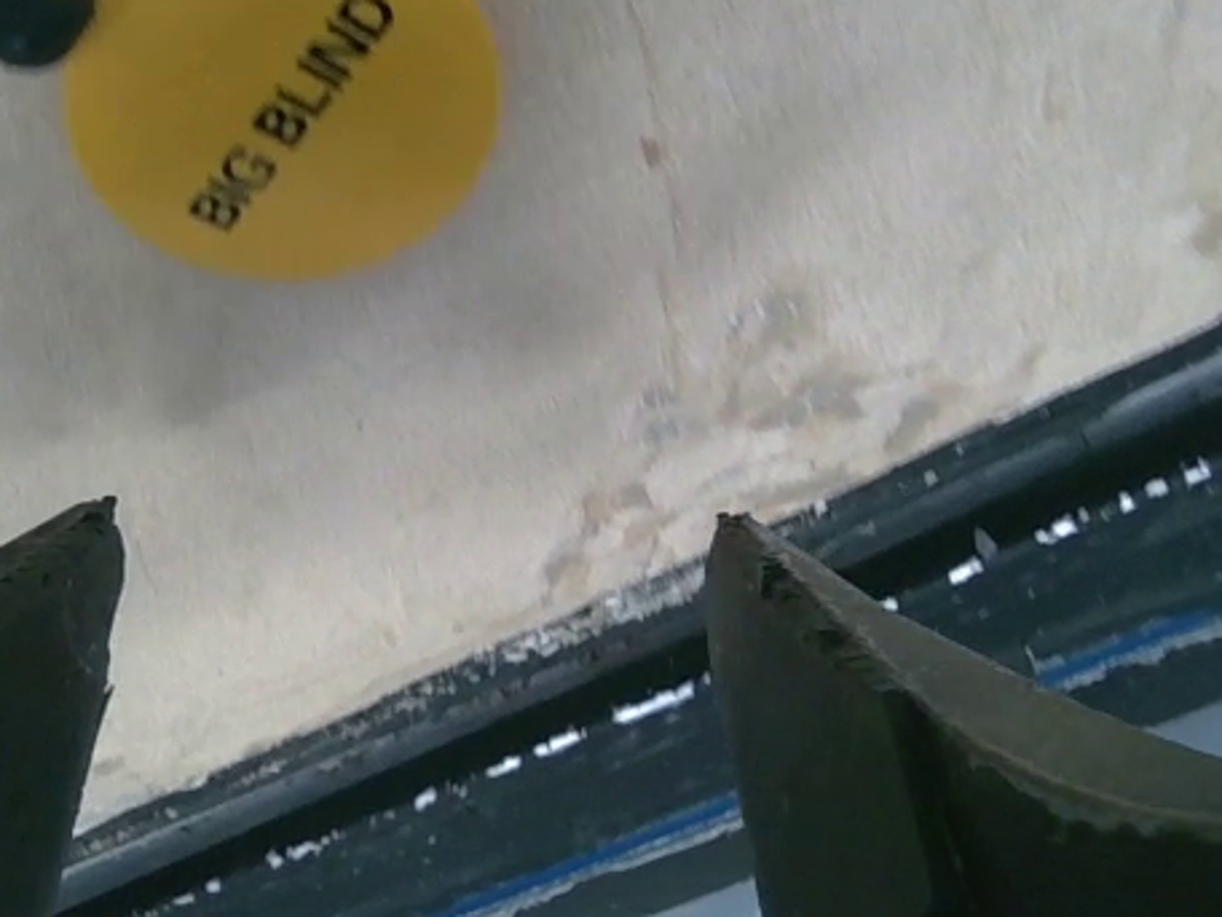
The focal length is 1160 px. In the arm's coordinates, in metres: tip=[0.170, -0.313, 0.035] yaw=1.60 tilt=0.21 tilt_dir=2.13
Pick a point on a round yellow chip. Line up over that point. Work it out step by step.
Round yellow chip: at (280, 71)
Where the gripper would land: (388, 394)
Gap right in the picture ≈ -0.010 m
Gap up in the picture ≈ 0.056 m
Picture right, in the arm's axes = (cos(yaw), sin(yaw)) = (cos(1.60), sin(1.60)) = (-0.029, 1.000)
Picture up, in the arm's axes = (-sin(yaw), cos(yaw)) = (-1.000, -0.029)
Move = gap right * picture right + gap up * picture up = -0.010 * (-0.029, 1.000) + 0.056 * (-1.000, -0.029) = (-0.056, -0.012) m
New position = tip + move = (0.170, -0.313) + (-0.056, -0.012) = (0.114, -0.325) m
Distance to move = sqrt((-0.056)^2 + (-0.012)^2) = 0.057 m
Lined up already (within 0.02 m)? 0.057 >= 0.02, so no
